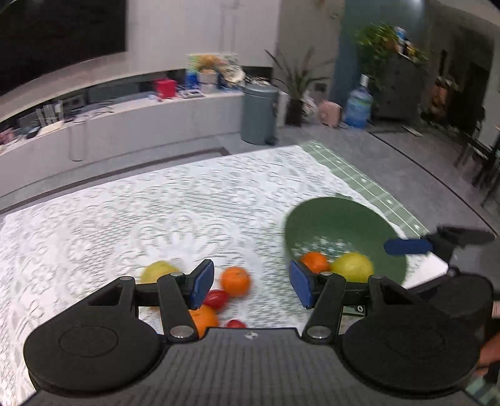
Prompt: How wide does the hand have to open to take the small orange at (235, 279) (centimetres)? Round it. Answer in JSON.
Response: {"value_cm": 4}

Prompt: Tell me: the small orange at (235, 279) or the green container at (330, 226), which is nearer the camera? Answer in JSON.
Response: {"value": "small orange"}

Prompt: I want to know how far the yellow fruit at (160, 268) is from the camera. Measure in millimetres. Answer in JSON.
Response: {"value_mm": 276}

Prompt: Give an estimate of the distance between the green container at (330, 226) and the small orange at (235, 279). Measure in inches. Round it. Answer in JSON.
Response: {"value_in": 8}

